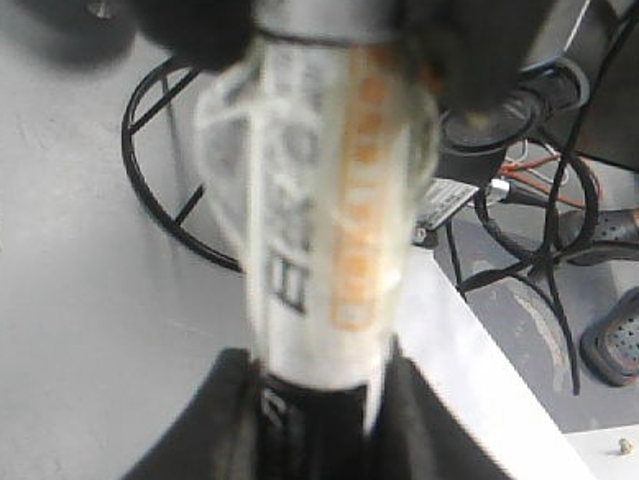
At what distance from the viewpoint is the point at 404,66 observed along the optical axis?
81 millimetres

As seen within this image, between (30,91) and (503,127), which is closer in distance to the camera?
(503,127)

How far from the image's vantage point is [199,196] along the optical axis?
1342 millimetres

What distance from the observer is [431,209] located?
0.473m

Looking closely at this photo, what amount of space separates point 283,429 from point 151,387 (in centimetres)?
109.1

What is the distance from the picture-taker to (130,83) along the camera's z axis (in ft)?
4.671

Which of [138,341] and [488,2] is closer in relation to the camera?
[488,2]

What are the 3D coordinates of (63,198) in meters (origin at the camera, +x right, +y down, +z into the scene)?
(-0.394, -0.065, 1.242)

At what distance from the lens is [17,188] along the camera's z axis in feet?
3.994

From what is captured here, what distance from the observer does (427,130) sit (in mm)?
87

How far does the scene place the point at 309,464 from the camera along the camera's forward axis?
10.5cm

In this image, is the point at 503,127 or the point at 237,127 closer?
the point at 237,127

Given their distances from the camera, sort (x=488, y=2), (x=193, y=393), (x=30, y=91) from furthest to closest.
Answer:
1. (x=30, y=91)
2. (x=193, y=393)
3. (x=488, y=2)

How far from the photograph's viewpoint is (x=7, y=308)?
1.116 meters

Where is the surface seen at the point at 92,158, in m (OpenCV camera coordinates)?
(-0.367, -0.132, 1.306)

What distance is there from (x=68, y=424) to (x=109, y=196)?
37.5cm

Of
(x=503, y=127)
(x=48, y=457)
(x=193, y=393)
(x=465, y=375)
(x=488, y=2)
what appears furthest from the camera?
(x=193, y=393)

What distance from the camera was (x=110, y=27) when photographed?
147.4cm

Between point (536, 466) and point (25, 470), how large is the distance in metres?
0.724

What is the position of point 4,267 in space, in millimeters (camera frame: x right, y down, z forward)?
(-445, 38, 1143)

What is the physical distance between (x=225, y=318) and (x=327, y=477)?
3.847 ft

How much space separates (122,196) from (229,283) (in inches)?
8.68
